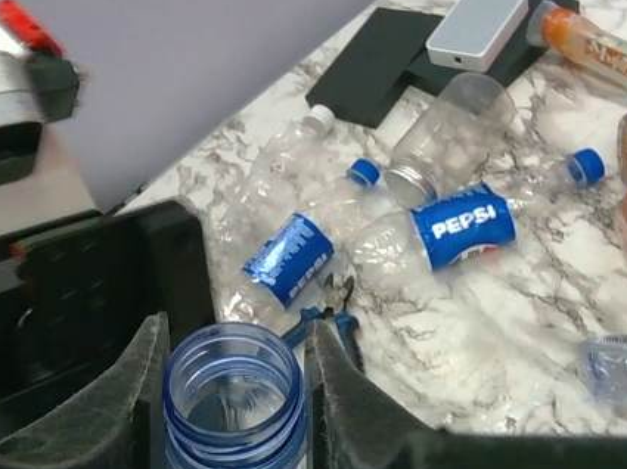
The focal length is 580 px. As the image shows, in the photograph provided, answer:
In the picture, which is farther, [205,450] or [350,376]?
[205,450]

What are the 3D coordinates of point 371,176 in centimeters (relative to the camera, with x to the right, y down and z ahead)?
(5.7, -5.8, 59.2)

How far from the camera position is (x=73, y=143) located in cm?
72.2

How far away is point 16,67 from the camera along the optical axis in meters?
0.16

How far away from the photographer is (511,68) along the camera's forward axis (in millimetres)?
615

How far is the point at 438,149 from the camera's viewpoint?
565 mm

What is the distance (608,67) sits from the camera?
1.774 ft

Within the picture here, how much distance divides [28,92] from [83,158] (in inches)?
24.73

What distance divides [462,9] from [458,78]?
0.12 m

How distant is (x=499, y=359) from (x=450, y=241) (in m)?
0.10

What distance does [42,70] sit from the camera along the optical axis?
6.27 inches

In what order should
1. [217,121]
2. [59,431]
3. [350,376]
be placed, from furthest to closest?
1. [217,121]
2. [350,376]
3. [59,431]

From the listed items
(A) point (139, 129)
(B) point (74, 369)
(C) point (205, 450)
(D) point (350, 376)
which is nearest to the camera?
(D) point (350, 376)

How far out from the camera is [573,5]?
635 millimetres

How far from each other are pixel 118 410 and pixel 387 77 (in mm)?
627

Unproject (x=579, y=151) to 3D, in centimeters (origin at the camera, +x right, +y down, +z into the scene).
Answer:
(23.1, -7.2, 52.1)

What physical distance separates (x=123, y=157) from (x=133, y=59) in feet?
0.44

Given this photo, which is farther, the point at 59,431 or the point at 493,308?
the point at 493,308

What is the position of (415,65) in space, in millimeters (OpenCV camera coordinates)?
(113, -189, 663)

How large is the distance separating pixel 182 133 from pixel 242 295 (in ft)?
1.10

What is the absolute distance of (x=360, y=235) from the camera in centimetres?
54.7

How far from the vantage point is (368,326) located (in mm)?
533

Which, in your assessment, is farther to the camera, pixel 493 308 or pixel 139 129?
pixel 139 129
